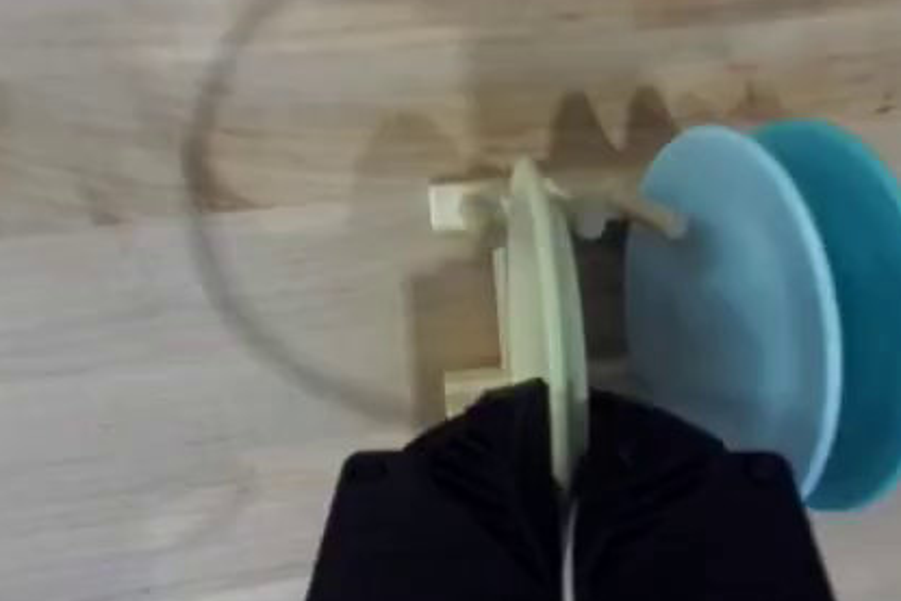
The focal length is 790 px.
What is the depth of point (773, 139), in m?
0.22
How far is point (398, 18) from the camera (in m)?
0.25
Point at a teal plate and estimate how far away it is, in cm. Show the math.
Location: (856, 198)
Edges: (834, 126), (886, 491)
Apparent span = √((886 - 834)² + (491 - 126)²) = 369 px
Actual span ≈ 9.6 cm
Distance = focal length × actual span / apparent span = 790 × 9.6 / 369 = 20.6 cm
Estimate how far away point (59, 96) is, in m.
0.24
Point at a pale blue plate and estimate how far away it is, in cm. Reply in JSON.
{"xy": [734, 339], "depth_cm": 22.3}
